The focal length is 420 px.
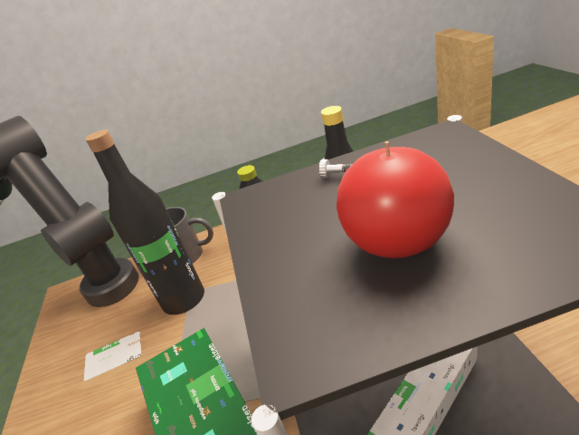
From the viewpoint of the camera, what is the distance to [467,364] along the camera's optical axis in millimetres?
454

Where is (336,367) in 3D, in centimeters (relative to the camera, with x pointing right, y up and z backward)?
(2.7, -8.8, -24.4)

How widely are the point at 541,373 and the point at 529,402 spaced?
1.56 inches

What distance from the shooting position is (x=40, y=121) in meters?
2.61

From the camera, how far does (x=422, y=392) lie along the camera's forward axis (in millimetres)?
426

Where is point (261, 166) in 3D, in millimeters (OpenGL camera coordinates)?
(-207, 371, -3016)

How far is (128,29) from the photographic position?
8.196ft

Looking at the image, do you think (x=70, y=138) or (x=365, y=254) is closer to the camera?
(x=365, y=254)

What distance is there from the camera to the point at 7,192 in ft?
3.10

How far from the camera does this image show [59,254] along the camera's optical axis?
69.1 centimetres

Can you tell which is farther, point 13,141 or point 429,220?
point 13,141

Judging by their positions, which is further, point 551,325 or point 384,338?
point 551,325

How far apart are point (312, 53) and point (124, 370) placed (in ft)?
8.76

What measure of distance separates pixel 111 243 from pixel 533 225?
2658mm

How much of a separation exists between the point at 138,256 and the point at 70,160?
2.54 meters

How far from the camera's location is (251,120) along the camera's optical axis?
298.5 cm

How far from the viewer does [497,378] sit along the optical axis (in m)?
0.46

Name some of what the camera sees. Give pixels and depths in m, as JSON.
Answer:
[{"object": "bolt", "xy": [329, 169], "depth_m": 0.417}, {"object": "bottle", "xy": [147, 231], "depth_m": 0.584}]
